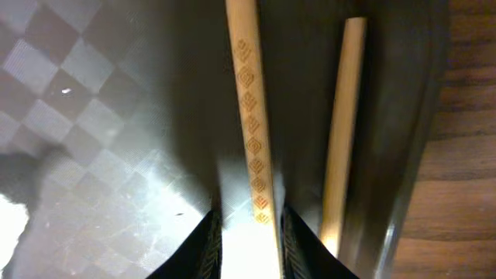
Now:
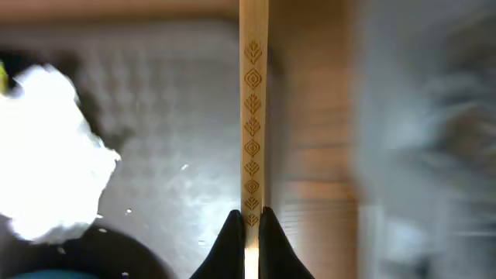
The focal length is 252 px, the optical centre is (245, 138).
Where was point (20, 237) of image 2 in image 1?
out of view
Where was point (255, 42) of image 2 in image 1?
moved
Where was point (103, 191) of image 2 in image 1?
[14, 258]
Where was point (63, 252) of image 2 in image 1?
out of view
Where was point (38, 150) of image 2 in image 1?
out of view
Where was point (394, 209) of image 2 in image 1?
out of view
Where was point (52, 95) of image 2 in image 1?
out of view
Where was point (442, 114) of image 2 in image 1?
out of view
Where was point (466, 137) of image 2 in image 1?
out of view
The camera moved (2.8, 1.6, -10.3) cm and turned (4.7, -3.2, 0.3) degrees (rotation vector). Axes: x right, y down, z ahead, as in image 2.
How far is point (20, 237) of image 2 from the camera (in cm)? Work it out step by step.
In image 1: out of view, so can't triangulate
Estimated depth ≈ 22.8 cm
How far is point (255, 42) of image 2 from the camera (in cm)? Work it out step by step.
In image 1: it moved, so can't triangulate
Estimated depth ≈ 6.8 cm
